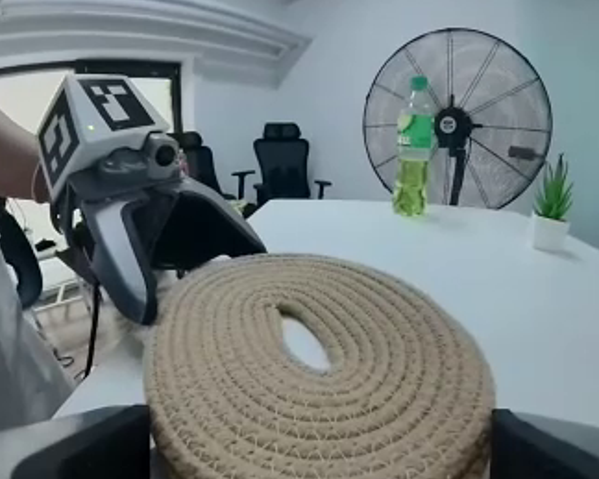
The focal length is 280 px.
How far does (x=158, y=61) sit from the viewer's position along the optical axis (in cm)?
224.9

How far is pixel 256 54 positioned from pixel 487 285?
321.6 centimetres

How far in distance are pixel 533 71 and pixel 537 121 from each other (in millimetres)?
186

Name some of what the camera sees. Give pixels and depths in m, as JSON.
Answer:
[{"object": "lid", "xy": [317, 393], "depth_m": 0.101}]

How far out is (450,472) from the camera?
6.6 centimetres

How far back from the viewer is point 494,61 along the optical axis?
0.85m

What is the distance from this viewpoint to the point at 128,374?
0.14 m

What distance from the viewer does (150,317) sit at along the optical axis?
0.465 feet

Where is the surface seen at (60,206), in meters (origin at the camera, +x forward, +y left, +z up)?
(0.170, 0.172, 0.028)

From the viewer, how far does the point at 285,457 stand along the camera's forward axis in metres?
0.08

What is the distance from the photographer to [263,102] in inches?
114.55

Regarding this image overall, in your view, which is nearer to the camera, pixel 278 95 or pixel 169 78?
pixel 169 78

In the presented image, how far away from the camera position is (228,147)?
272.7 cm

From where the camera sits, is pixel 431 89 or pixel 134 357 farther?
pixel 431 89

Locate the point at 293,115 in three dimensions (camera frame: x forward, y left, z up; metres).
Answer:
(2.903, 0.076, 1.321)

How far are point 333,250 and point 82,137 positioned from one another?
0.25m

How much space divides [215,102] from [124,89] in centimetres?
270.0

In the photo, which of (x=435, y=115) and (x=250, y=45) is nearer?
(x=435, y=115)
